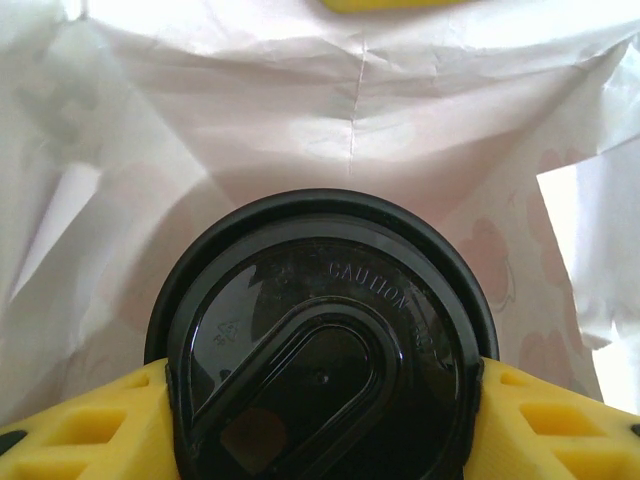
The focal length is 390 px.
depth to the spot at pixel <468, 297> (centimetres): 9.4
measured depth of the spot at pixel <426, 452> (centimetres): 8.2
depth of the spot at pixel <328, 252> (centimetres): 8.7
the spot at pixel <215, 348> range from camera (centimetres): 8.5
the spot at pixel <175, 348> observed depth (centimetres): 8.4
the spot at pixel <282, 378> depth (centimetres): 8.4
